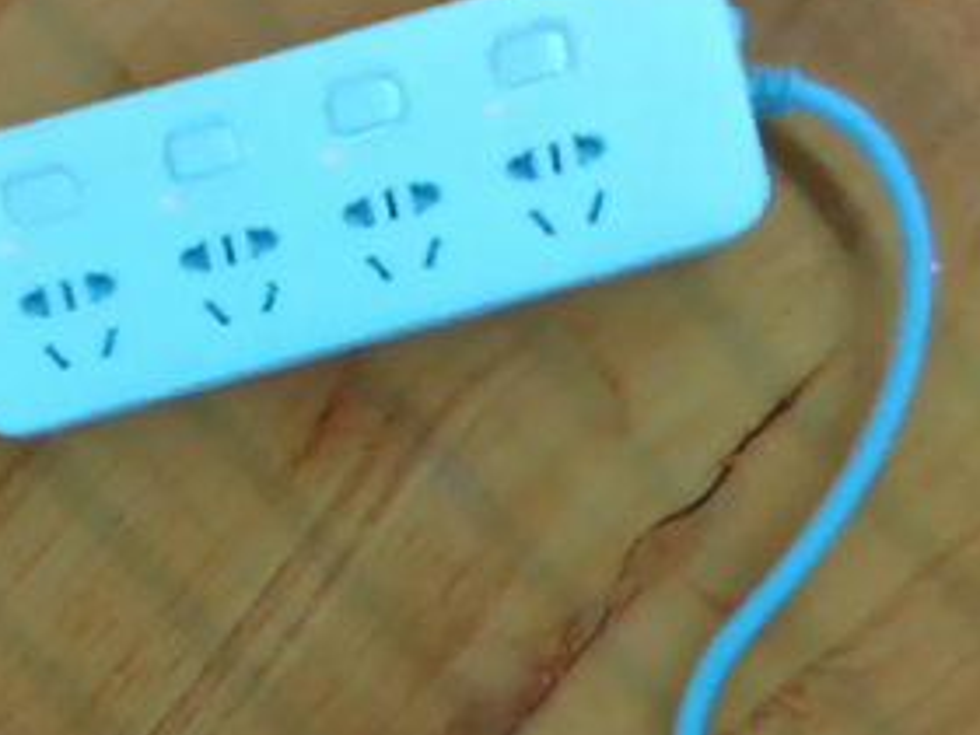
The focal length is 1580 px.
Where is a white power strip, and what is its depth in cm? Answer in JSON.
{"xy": [334, 194], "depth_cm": 39.6}
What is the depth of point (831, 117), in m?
0.403
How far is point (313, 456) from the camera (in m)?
0.430
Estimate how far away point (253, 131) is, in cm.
39.5
